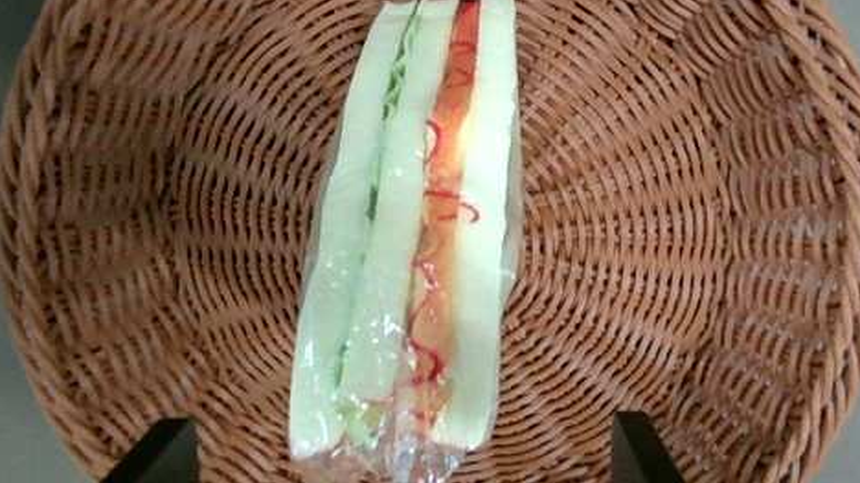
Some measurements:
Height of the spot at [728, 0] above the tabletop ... 45 mm
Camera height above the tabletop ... 279 mm
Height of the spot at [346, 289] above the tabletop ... 109 mm
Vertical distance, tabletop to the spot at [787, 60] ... 54 mm
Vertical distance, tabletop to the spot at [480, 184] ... 85 mm
